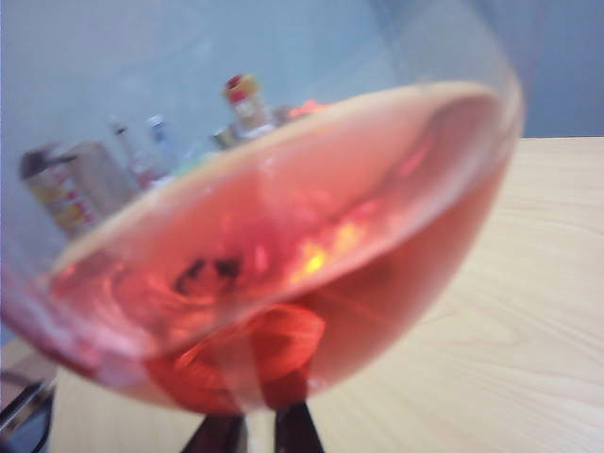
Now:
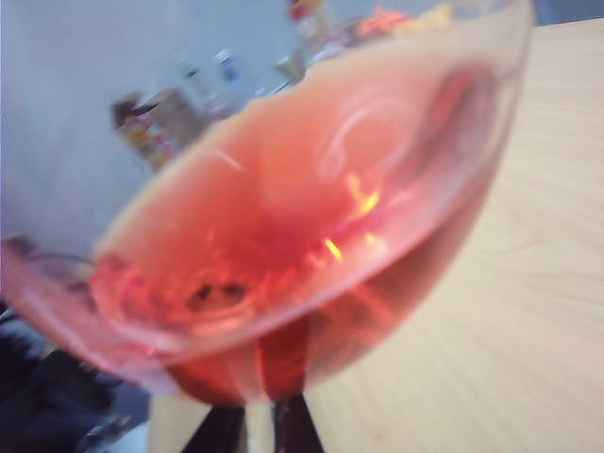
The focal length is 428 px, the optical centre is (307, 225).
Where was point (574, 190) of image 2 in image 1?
[473, 273]
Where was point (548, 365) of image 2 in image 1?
[467, 423]
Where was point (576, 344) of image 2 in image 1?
[488, 403]
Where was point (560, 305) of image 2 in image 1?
[471, 369]
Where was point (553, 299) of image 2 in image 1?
[465, 364]
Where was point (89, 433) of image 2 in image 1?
out of view
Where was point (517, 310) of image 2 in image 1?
[436, 374]
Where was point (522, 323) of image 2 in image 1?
[441, 386]
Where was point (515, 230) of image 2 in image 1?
[429, 305]
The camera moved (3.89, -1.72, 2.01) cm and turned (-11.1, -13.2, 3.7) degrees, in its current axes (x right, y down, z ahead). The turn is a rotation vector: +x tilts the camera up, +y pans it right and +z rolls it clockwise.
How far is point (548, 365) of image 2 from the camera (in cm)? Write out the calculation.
Match in image 1: (467, 423)
Lens distortion: small
Corrected for the turn = (467, 423) rotated by (11.1, 13.2, -3.7) degrees = (587, 333)
Parallax in x = 587 - 548 = 39 px
Pixels from centre = 587 - 307 = 280 px
Depth = (focal length * move right - pixels from centre * move ahead) / parallax = (428 * 3.89 - 280 * 2.01) / 39 = (1664.92 - 562.8) / 39 = 1102.12 / 39 = 28.3 cm
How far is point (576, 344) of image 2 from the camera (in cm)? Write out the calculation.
Match in image 1: (488, 403)
Lens distortion: small
Corrected for the turn = (488, 403) rotated by (11.1, 13.2, -3.7) degrees = (613, 313)
Parallax in x = 613 - 576 = 37 px
Pixels from centre = 613 - 307 = 306 px
Depth = (focal length * move right - pixels from centre * move ahead) / parallax = (428 * 3.89 - 306 * 2.01) / 37 = (1664.92 - 615.06) / 37 = 1049.86 / 37 = 28.4 cm
